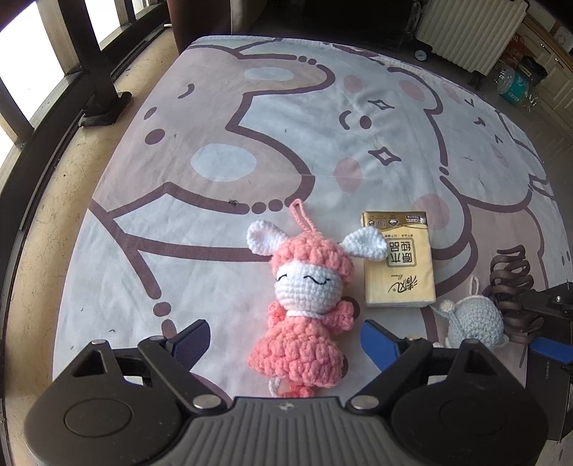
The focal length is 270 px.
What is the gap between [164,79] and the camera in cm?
29.6

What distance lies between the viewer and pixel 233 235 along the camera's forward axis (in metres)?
0.22

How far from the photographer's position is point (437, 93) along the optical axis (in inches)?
12.87

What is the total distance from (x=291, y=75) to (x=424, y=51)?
0.83m

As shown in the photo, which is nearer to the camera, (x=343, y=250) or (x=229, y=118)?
(x=343, y=250)

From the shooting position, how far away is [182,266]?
0.20m

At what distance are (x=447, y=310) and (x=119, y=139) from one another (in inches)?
18.04

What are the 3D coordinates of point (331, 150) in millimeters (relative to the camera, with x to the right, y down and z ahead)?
(47, -112, 253)

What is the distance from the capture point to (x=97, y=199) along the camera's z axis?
0.23 meters

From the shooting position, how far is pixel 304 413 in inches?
2.23

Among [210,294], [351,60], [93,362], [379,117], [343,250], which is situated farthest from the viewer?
[351,60]

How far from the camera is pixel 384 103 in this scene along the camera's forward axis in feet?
0.96

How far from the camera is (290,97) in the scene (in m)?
0.28

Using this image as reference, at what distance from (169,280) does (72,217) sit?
0.21 m

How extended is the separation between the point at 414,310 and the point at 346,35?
93.3 centimetres

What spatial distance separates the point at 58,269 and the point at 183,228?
7.84 inches

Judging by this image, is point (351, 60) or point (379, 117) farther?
point (351, 60)

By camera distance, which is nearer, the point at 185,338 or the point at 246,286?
the point at 185,338

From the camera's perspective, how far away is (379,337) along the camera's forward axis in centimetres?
11.7

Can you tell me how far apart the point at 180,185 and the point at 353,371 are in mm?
221

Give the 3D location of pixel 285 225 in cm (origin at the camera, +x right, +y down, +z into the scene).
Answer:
(0.0, -3.0, 22.1)

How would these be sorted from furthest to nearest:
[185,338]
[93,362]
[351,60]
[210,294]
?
[351,60] > [210,294] > [185,338] > [93,362]

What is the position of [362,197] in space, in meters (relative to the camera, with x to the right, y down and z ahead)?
(0.071, -0.059, 0.236)
